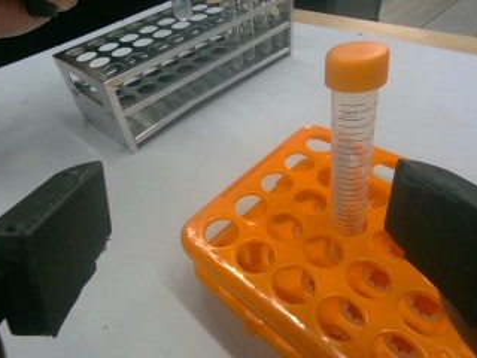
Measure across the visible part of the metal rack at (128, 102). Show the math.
True size ~ 25.1 cm
Edge pixels: (81, 108), (291, 21)
Size in the image = sqrt((291 - 81)**2 + (108 - 21)**2) = 227 px
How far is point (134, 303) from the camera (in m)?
0.195
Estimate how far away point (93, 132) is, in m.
0.337
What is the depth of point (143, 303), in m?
0.194
